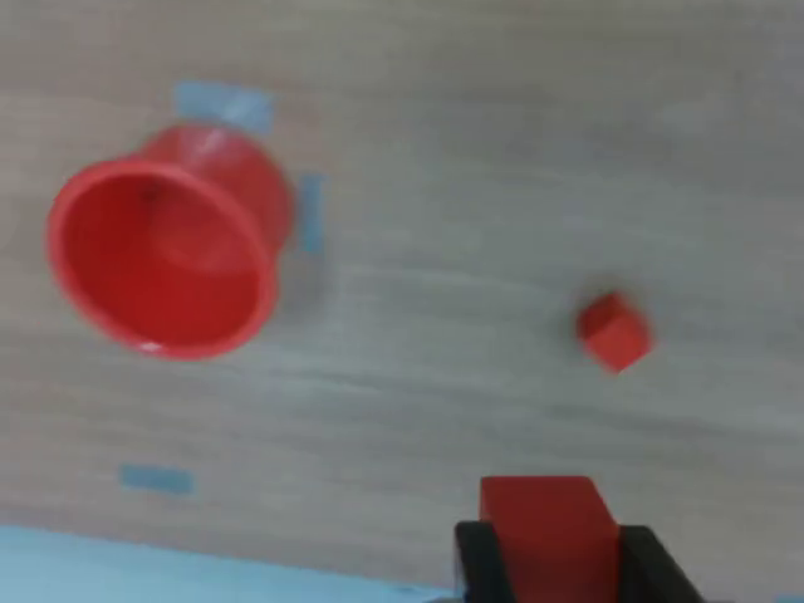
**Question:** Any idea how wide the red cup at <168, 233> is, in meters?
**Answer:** 0.106

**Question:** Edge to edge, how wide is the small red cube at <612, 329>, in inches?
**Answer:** 1.4

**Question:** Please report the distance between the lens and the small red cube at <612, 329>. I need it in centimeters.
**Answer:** 36.8

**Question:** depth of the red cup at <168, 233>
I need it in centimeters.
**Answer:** 38.1

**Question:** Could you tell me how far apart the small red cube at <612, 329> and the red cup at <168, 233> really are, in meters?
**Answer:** 0.221

